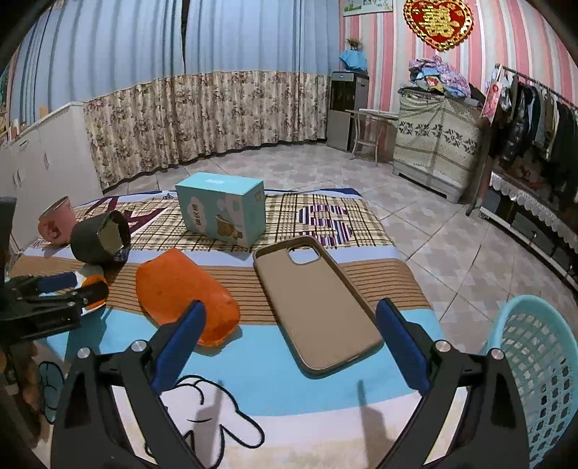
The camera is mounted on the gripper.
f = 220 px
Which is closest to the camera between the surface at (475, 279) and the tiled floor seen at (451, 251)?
The surface at (475, 279) sits closer.
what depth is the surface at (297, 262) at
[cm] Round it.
Approximately 24 centimetres.
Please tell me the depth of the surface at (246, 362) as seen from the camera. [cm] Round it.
The depth is 15 centimetres.
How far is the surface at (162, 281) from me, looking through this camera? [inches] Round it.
Estimated at 7 inches.
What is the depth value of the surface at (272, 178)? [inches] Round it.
Estimated at 68 inches.
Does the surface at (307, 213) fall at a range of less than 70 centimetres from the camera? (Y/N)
Y.
